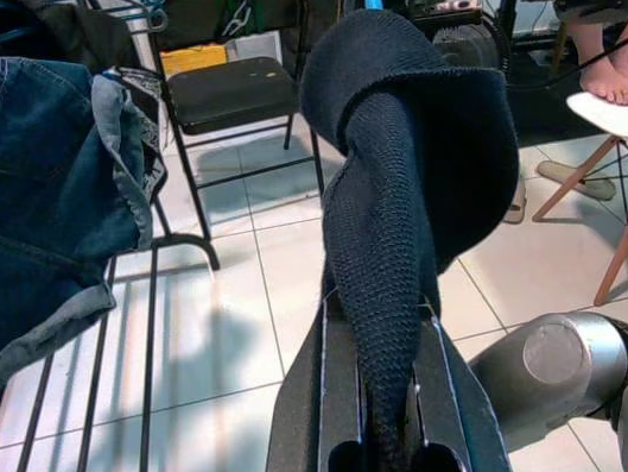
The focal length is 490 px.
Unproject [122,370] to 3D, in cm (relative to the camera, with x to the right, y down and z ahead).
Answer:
(-45.2, 31.8, 116.3)

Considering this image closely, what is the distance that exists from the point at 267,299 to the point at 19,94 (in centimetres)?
92.3

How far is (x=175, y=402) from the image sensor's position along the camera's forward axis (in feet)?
3.56

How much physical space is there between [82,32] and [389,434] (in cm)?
74.1

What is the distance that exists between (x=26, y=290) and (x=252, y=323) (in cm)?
79.4

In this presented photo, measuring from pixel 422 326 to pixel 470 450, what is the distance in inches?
0.80

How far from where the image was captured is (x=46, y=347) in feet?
1.66

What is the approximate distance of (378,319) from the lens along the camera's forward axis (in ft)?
0.25

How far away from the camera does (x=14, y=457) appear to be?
39.82 inches

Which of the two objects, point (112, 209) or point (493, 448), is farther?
point (112, 209)

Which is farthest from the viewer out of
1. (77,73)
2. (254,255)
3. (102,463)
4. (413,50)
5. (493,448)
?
(254,255)

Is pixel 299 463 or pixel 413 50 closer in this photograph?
pixel 299 463

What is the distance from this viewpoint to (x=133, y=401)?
1095mm

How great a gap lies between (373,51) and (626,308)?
141.7 centimetres

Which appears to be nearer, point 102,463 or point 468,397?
point 468,397

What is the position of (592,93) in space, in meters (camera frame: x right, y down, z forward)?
(0.768, -0.393, 1.289)

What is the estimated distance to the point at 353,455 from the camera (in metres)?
0.07

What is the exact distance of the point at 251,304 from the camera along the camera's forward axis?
1294 mm

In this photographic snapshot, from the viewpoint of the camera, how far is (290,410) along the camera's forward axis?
0.241 ft

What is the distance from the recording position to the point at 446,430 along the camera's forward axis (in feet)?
0.21

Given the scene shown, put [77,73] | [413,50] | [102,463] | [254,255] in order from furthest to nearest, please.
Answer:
[254,255], [102,463], [77,73], [413,50]

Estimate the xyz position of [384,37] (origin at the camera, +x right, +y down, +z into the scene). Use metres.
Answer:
(0.017, -0.049, 0.118)
